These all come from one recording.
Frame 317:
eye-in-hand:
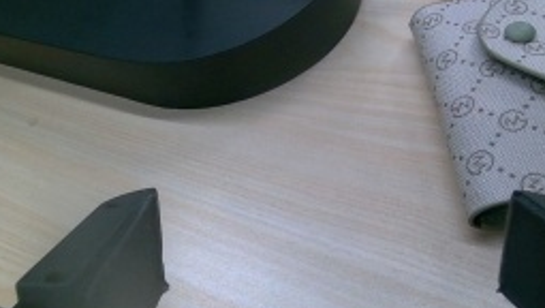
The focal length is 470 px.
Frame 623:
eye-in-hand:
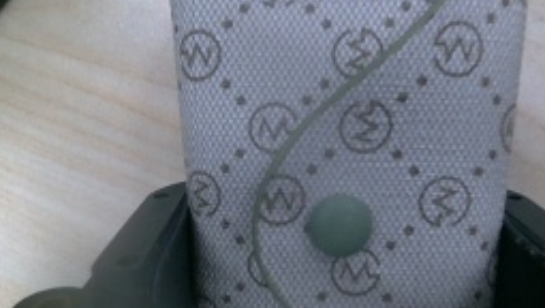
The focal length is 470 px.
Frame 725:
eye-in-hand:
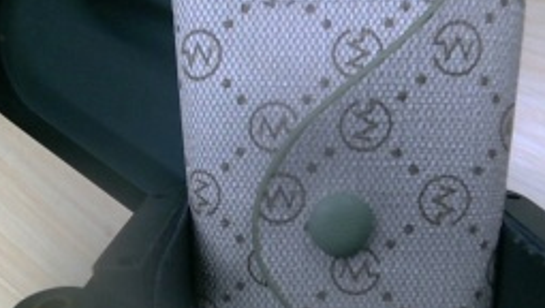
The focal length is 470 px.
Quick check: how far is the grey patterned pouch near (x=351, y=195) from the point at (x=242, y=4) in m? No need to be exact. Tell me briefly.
Around 0.03 m.
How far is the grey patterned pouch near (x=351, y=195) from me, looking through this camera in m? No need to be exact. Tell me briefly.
Depth: 0.07 m.
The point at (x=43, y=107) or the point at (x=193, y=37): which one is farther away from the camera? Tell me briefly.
Farther: the point at (x=43, y=107)
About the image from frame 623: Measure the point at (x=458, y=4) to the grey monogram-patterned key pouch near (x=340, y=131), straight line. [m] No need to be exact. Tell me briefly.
0.02 m
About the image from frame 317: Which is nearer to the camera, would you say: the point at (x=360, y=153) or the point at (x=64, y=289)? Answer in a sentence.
The point at (x=64, y=289) is nearer the lens.
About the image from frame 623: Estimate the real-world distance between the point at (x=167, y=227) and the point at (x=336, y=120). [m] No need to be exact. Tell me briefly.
Approximately 0.03 m.
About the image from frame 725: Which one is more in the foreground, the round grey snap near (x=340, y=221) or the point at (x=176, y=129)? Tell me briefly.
The round grey snap near (x=340, y=221).
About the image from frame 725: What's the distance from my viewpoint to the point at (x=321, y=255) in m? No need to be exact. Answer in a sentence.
The point at (x=321, y=255) sits about 0.07 m away.
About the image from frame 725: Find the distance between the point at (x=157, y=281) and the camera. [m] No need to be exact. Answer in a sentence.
I'd say 0.07 m.
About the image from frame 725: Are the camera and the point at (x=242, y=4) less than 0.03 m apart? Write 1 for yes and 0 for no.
0
